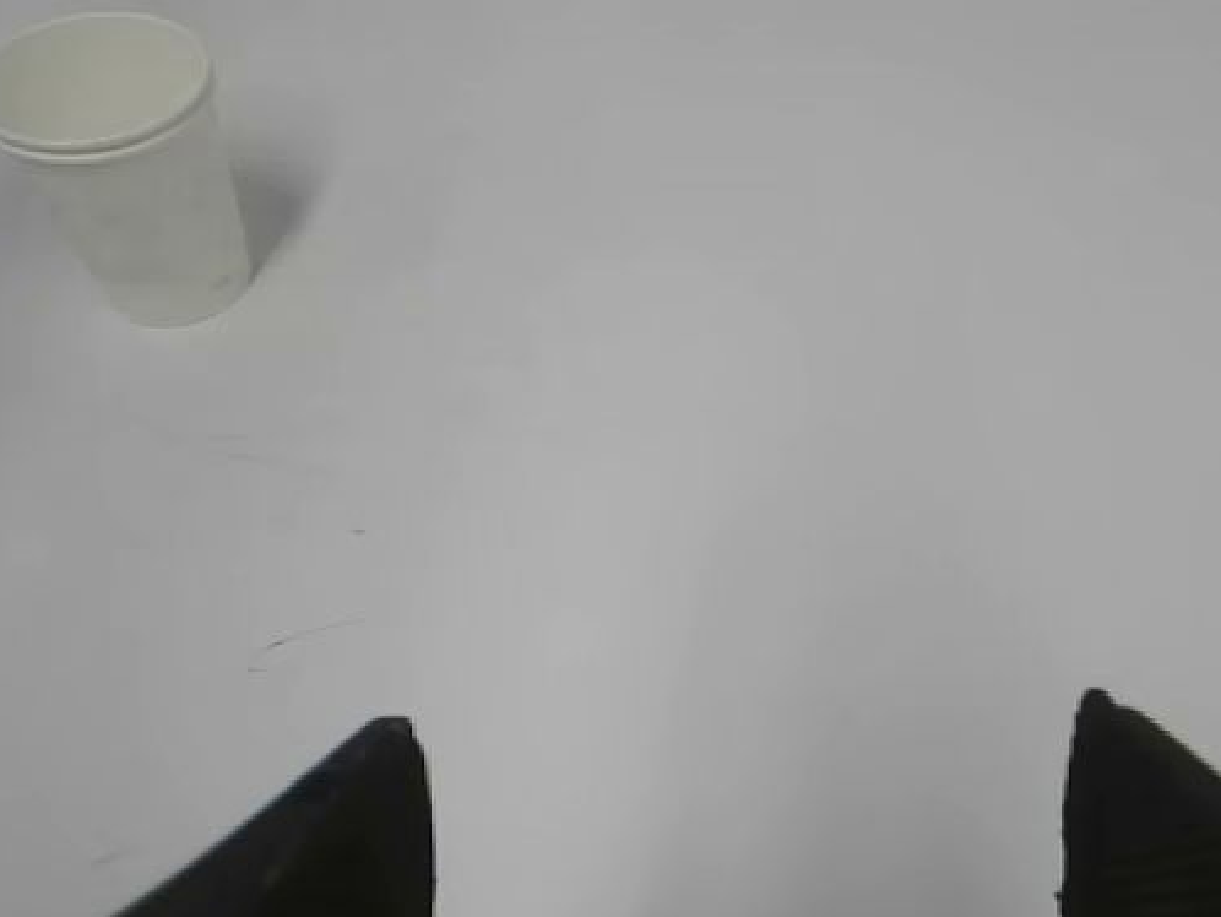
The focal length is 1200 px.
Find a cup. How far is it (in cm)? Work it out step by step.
Location: (128, 165)
Endpoints: (57, 219), (215, 102)
Size in the image = √((215 − 57)² + (219 − 102)²) = 197 px
Actual size ≈ 6.5 cm
Distance = focal length × actual size / size in the image = 1200 × 6.5 / 197 = 39.6 cm
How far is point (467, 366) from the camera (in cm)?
44.1
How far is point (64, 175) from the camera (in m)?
0.388
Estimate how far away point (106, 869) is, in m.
0.332
